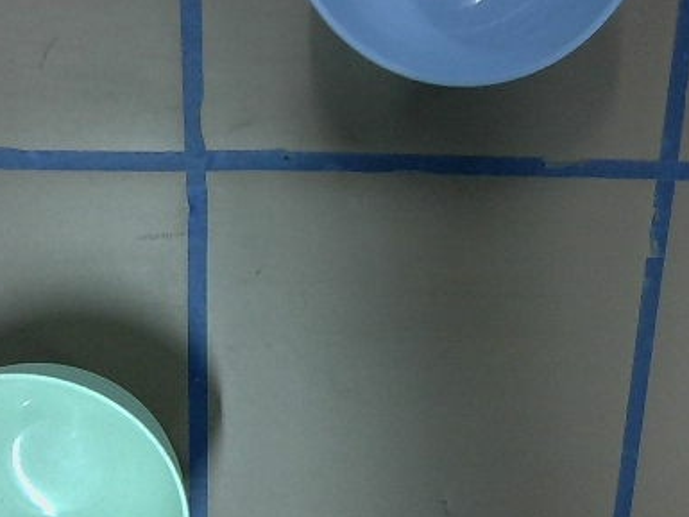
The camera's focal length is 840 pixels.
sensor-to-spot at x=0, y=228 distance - 41.7 cm
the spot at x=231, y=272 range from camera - 43.2 cm
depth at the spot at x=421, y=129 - 41.9 cm
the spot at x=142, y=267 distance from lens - 42.8 cm
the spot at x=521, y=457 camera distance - 47.3 cm
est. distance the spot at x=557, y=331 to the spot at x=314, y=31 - 20.4 cm
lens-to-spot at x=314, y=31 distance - 40.2 cm
